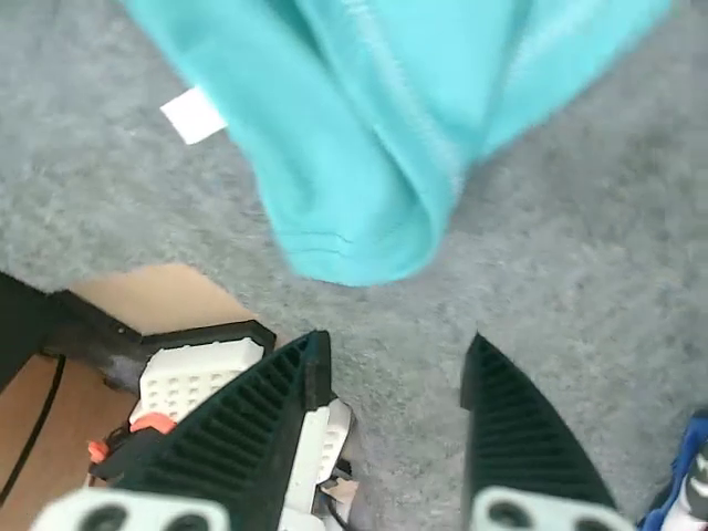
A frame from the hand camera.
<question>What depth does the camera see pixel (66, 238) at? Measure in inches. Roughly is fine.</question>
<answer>8 inches</answer>
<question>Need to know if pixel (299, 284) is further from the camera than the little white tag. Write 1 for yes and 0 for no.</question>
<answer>1</answer>
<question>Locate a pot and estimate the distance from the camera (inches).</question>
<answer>not in view</answer>
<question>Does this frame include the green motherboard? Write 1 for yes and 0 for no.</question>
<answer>0</answer>
